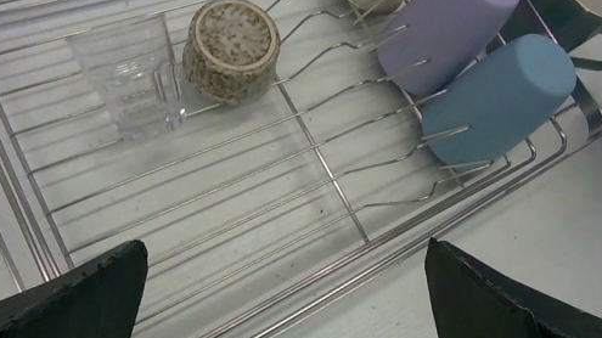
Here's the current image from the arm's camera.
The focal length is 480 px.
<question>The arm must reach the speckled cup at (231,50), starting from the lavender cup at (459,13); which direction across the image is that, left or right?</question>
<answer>left</answer>
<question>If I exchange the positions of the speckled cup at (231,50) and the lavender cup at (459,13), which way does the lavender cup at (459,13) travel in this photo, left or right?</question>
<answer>left</answer>
